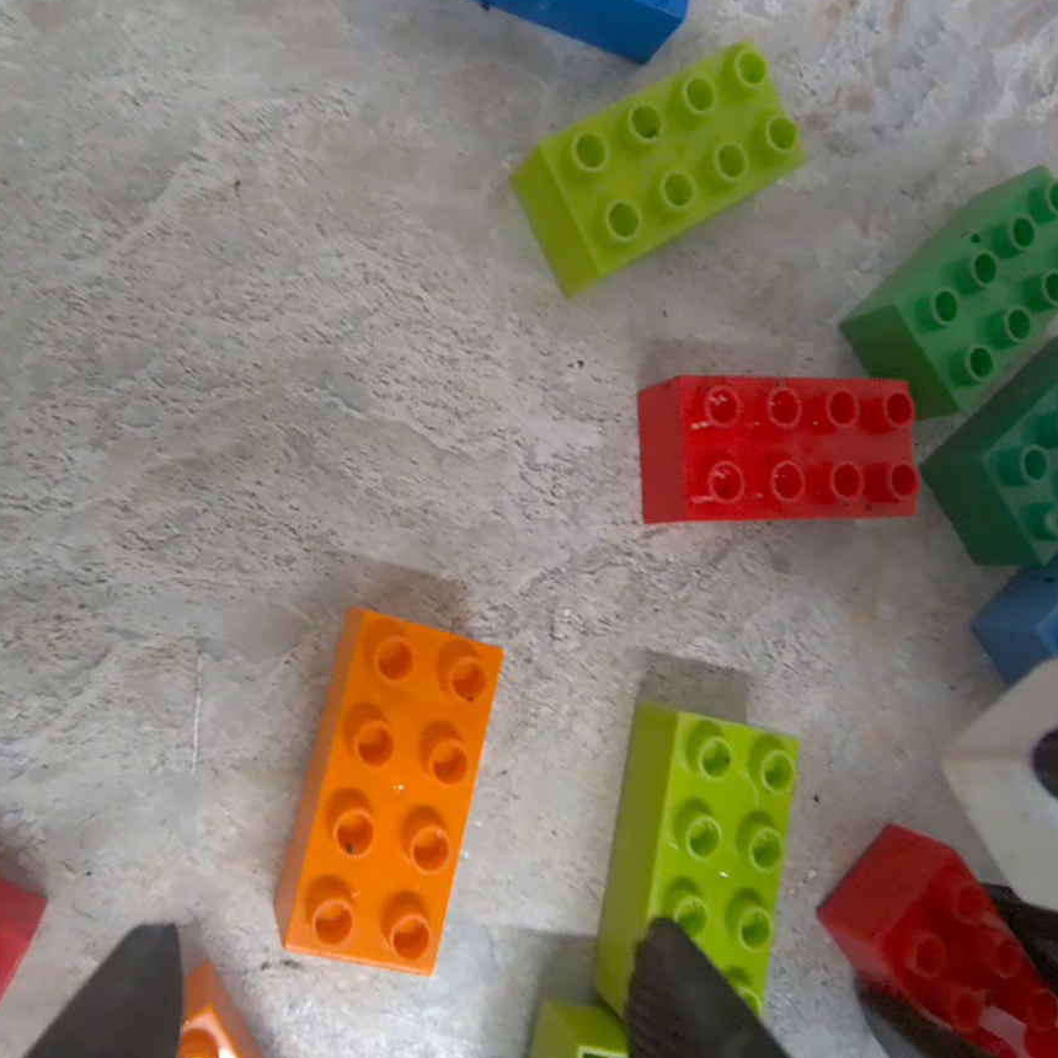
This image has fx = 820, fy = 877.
Could you tell me whether the orange brick would fit into a gap 0.08 m wide? Reply YES or NO. -> YES.
For this image, determine the depth of the orange brick. Tell me briefly. -> The depth is 0.161 m.
